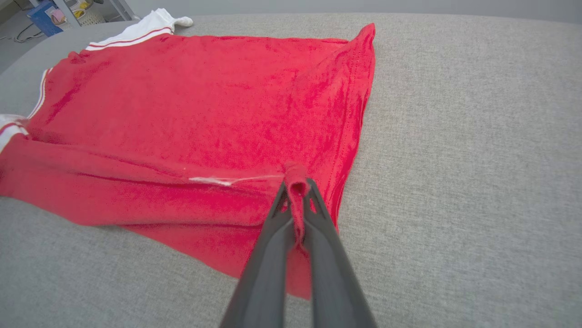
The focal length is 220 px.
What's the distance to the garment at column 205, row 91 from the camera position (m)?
0.235 meters
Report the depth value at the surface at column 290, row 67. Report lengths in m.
0.234 meters
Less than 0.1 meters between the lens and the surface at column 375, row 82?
no
